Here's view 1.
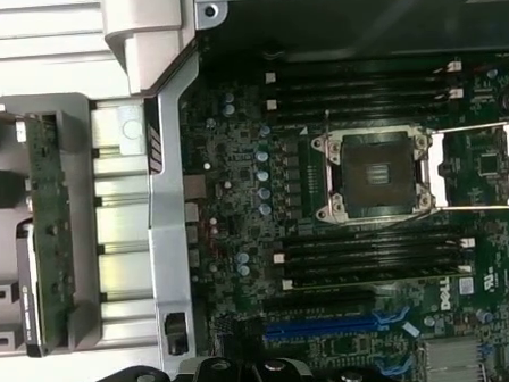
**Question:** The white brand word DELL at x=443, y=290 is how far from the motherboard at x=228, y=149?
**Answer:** Best guess: 207 mm.

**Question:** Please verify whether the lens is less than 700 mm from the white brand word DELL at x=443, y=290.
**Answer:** yes

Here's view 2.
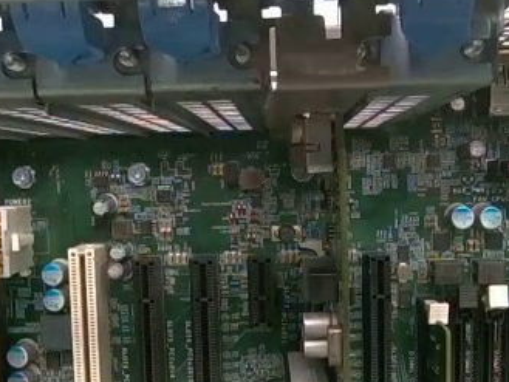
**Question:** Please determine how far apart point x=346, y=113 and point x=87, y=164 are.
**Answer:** The distance is about 105 mm.

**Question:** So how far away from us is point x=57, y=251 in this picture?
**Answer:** The depth is 223 mm.

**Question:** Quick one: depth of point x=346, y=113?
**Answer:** I'd estimate 159 mm.

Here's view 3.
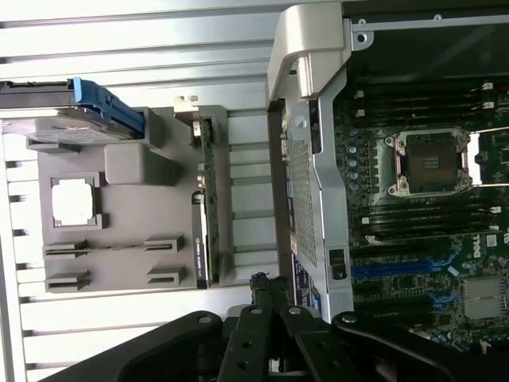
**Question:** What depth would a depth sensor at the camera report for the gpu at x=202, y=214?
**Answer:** I'd say 287 mm.

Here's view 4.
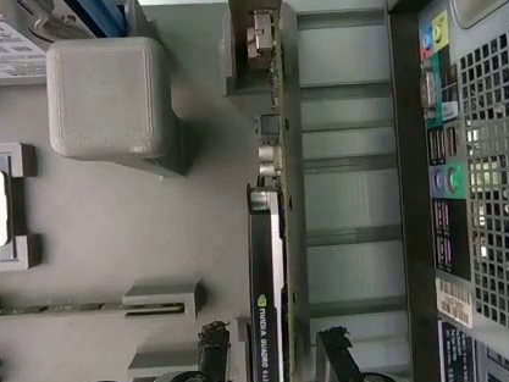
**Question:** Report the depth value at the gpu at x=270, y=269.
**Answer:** Approximately 184 mm.

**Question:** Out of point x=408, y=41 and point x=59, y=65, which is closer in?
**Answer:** That's point x=59, y=65.

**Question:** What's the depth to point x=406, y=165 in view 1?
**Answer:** Point x=406, y=165 in view 1 sits about 365 mm away.

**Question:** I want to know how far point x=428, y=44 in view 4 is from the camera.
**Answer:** Roughly 237 mm.

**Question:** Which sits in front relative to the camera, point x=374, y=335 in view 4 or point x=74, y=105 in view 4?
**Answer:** The nearer one is point x=74, y=105 in view 4.

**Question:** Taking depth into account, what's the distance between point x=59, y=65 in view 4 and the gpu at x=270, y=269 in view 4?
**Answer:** approx 105 mm

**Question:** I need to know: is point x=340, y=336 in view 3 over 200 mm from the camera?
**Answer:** no

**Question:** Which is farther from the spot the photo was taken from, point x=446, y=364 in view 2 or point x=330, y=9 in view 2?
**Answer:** I think point x=446, y=364 in view 2.

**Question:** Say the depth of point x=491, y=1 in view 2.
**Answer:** It's roughly 104 mm from the lens.

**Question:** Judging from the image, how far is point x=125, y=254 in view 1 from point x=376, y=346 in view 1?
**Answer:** Roughly 217 mm.

